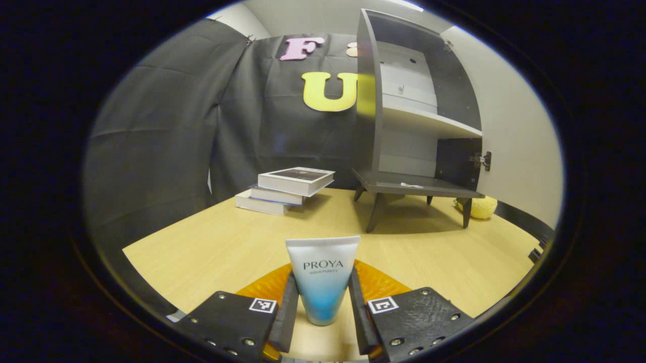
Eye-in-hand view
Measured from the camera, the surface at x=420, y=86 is 19 inches away.
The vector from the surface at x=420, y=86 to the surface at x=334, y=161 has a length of 23 inches.
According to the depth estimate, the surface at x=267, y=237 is 11 inches from the camera.
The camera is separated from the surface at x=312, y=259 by 4 inches.
